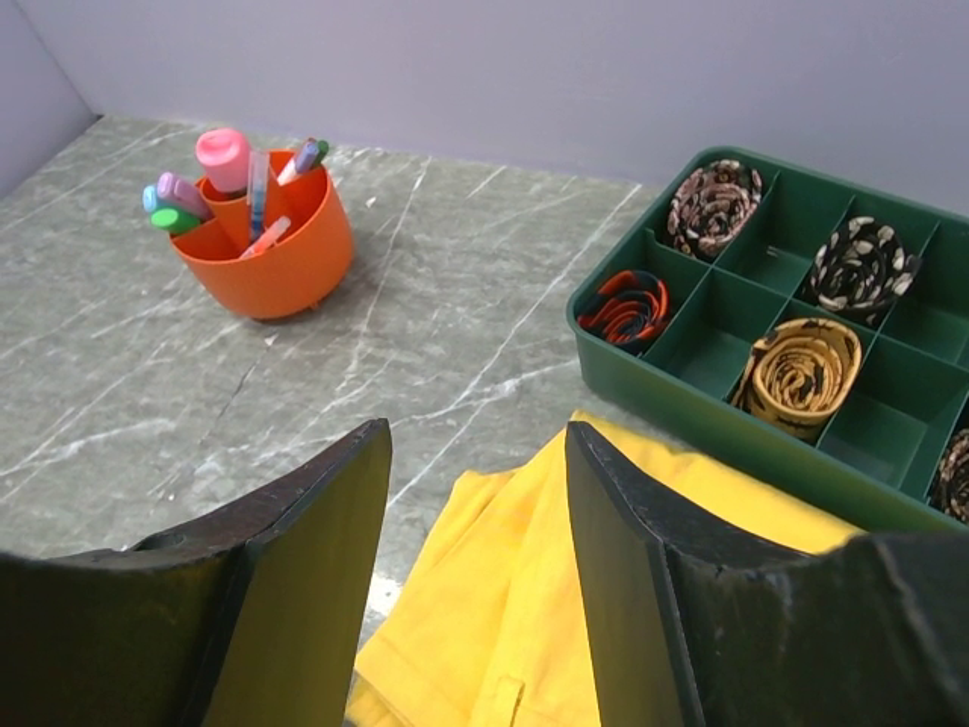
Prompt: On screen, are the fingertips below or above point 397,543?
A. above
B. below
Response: A

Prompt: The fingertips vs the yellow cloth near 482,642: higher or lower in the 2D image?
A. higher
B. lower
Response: A

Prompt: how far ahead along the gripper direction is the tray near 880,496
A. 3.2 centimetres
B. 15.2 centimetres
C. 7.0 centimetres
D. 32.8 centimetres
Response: C

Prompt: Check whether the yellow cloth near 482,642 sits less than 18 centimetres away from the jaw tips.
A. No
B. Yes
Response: A

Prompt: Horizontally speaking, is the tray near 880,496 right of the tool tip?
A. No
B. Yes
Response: B

